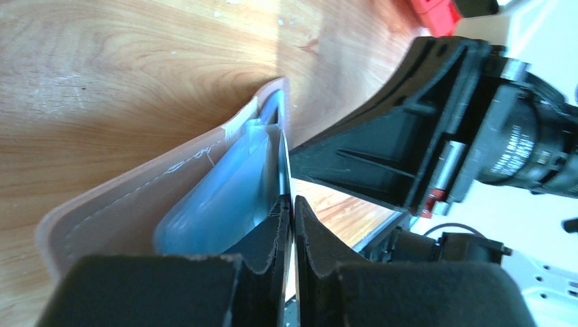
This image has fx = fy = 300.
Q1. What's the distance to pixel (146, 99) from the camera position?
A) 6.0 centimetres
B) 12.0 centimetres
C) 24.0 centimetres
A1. B

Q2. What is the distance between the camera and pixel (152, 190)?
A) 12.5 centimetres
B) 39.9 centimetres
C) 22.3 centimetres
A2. A

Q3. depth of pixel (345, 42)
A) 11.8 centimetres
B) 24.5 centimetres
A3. B

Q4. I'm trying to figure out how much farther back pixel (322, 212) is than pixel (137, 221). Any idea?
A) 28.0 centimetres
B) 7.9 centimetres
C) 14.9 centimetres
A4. C

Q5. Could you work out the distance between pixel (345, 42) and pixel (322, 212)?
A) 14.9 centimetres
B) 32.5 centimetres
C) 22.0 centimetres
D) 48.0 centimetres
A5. A

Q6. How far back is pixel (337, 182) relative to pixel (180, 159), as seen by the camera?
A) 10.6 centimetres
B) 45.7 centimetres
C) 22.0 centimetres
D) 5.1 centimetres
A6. D

